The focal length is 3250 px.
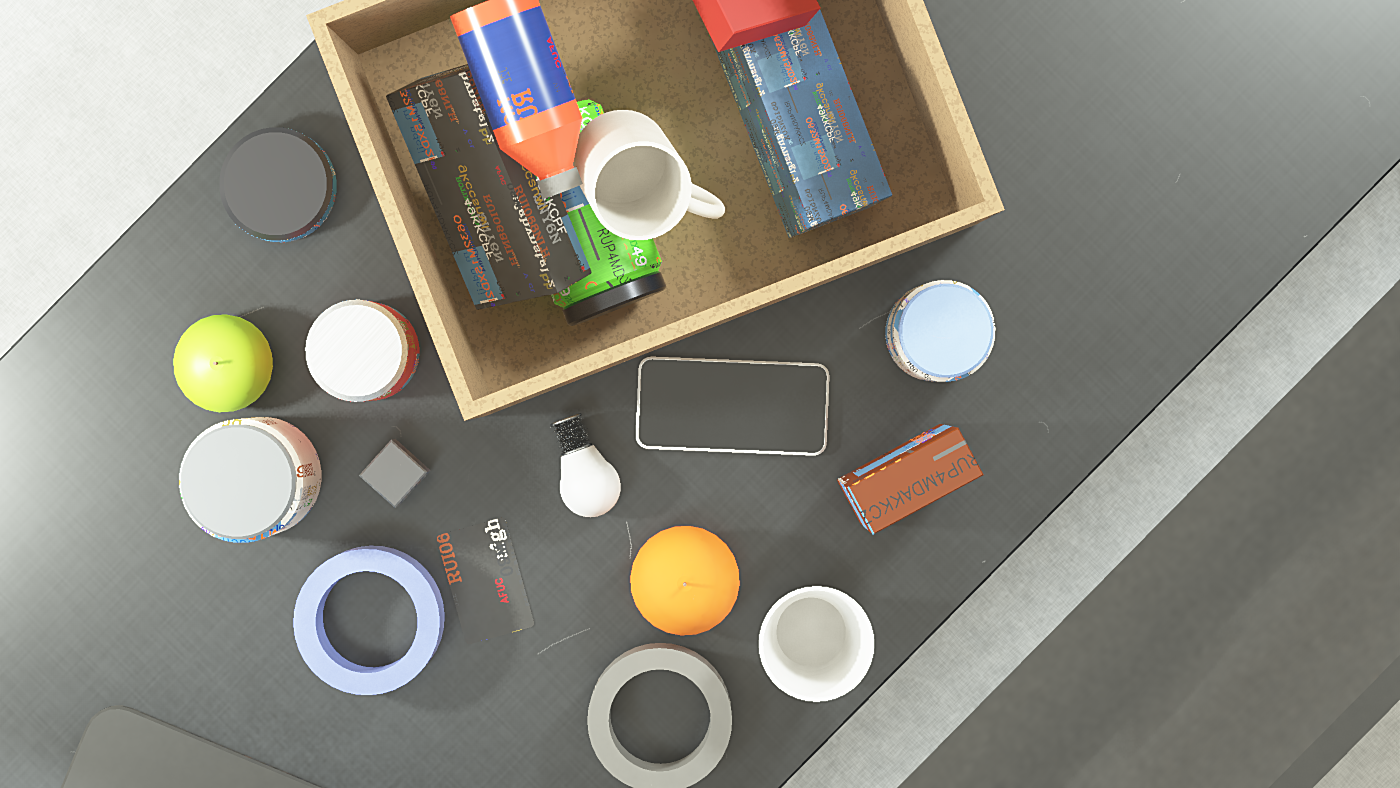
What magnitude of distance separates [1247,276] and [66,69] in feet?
4.438

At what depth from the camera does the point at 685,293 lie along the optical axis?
2458 mm

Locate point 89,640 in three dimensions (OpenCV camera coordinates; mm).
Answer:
(-463, 187, 2462)

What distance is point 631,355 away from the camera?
224.7 cm

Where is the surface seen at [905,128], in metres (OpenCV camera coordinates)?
(0.155, -0.201, 2.458)

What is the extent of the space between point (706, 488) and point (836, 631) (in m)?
0.146

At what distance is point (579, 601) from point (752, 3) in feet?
1.560

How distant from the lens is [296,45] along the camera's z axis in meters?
3.277

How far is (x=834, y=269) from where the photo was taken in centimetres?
224.1

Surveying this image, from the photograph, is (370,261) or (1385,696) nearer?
(1385,696)

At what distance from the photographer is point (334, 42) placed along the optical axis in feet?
7.403

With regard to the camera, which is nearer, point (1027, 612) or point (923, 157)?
point (923, 157)

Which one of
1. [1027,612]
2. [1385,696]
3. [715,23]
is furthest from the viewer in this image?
[1027,612]

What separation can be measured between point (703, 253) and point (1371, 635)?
0.601 metres

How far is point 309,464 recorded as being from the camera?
2389mm

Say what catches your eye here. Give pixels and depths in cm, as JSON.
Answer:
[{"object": "card", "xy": [485, 580], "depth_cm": 246.1}]

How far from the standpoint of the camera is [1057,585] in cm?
328.2

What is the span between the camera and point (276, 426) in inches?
93.21
